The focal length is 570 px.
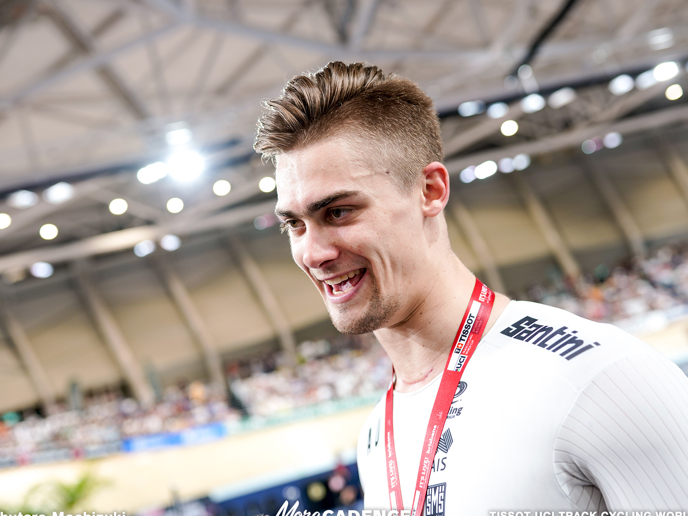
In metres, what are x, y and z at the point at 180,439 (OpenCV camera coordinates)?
(-3.17, 3.51, 11.00)

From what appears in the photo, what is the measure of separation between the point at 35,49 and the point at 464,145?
13542 millimetres

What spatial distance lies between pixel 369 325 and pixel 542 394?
36cm

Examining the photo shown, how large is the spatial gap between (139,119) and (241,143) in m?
3.25

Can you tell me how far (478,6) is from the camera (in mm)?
10153

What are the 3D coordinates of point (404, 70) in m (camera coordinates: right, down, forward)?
(1.68, -5.23, 15.98)

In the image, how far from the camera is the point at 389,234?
1137 mm

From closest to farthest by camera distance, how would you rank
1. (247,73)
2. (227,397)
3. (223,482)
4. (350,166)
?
(350,166) → (223,482) → (247,73) → (227,397)

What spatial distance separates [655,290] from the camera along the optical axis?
59.2 ft

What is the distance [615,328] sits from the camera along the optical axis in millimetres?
1044

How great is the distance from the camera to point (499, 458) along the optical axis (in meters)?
1.04

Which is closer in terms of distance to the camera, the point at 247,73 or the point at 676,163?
the point at 247,73

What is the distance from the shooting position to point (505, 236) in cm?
2457

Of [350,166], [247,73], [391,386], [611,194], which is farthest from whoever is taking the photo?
[611,194]

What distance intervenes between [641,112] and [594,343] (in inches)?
1097

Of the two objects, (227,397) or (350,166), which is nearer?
(350,166)

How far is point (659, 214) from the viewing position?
24809mm

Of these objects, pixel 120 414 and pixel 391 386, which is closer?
pixel 391 386

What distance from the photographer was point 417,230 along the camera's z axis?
1.19 meters

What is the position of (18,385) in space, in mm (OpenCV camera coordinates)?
(-11823, 4612, 20573)

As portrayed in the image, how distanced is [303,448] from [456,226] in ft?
50.6

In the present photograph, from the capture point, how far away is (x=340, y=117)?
3.87 ft

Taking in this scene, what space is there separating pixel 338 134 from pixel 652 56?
58.7 feet
